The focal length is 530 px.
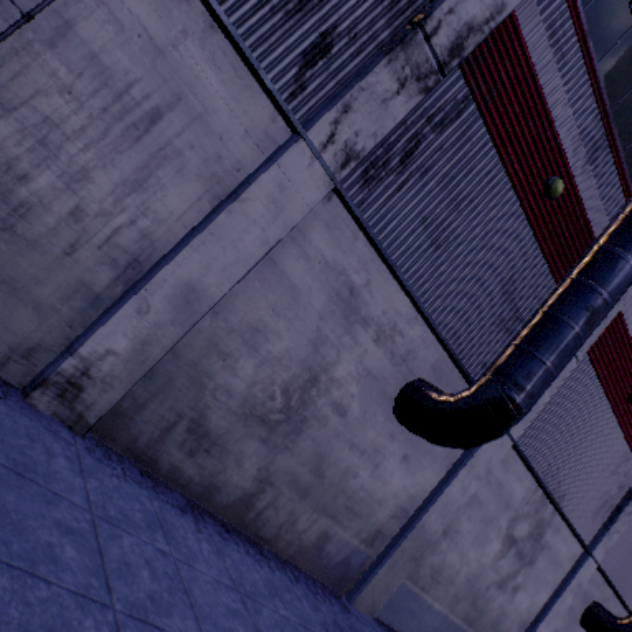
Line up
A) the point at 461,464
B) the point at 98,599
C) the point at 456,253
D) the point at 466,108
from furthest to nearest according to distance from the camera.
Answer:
1. the point at 461,464
2. the point at 456,253
3. the point at 466,108
4. the point at 98,599

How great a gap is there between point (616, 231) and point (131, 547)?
934cm

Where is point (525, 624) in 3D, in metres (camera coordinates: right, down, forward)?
(6.17, 8.95, 16.36)

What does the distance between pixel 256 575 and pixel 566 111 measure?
988 centimetres

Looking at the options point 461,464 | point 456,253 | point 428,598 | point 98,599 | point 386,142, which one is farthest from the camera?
point 428,598

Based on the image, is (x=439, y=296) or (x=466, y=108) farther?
(x=439, y=296)

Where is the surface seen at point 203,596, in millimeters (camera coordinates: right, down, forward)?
(-1255, 3117, 6289)

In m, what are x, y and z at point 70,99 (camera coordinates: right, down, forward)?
(-2.79, -2.47, 5.83)

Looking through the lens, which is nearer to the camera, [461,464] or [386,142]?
[386,142]

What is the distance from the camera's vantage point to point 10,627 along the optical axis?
3.67 metres

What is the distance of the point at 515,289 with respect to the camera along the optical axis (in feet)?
36.0

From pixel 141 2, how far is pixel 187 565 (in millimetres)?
6615

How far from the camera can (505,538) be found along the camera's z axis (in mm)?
14137

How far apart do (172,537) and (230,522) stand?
245cm

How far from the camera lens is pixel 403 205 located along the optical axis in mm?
8732

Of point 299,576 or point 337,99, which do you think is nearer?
point 337,99

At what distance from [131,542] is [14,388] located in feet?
7.85

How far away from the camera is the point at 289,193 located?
24.2 ft

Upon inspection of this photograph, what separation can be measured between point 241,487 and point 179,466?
1280mm

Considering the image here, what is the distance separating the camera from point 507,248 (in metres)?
10.4

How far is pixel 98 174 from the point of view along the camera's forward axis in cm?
625

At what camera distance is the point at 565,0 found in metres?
8.95

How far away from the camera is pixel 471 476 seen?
1201cm
